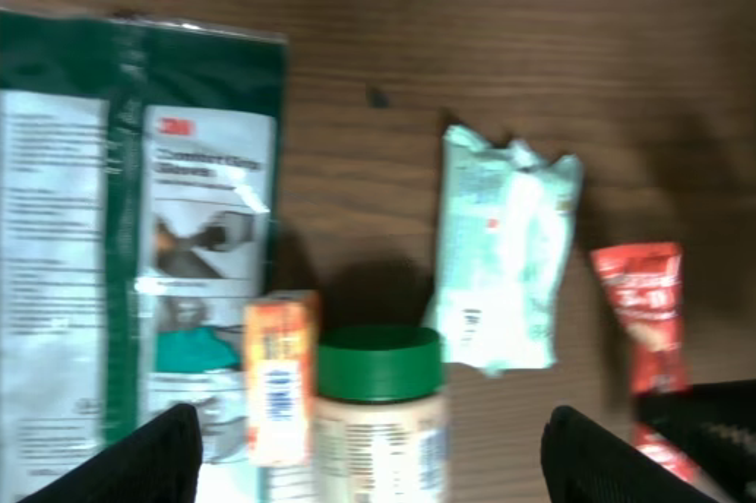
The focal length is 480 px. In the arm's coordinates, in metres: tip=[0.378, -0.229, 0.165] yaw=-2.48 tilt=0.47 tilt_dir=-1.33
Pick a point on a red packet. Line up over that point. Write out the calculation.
Red packet: at (636, 268)
Going straight down, the gripper lands at: (311, 329)
Error right in the picture ≈ 0.173 m
Error up in the picture ≈ 0.028 m
Picture right, in the arm's axes = (cos(yaw), sin(yaw)) = (cos(-2.48), sin(-2.48)) = (-0.789, -0.614)
Picture up, in the arm's axes = (-sin(yaw), cos(yaw)) = (0.614, -0.789)
Move = error right × picture right + error up × picture up = 0.173 × (-0.789, -0.614) + 0.028 × (0.614, -0.789) = (-0.119, -0.128) m
Goal = tip + move = (0.378, -0.229) + (-0.119, -0.128) = (0.259, -0.357) m
Length of the move = √((-0.119)² + (-0.128)²) = 0.175 m
Lined up before the move (within 0.02 m)? 0.175 ≥ 0.02, so no
